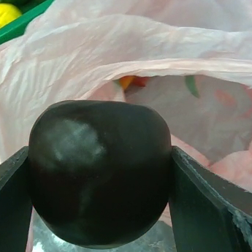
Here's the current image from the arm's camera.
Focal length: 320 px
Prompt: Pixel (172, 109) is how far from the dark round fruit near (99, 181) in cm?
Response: 20.1

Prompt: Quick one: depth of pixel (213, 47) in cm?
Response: 19.1

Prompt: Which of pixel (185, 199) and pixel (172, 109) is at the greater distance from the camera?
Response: pixel (172, 109)

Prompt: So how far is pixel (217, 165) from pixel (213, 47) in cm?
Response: 11.2

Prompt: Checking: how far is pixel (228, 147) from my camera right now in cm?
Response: 27.6

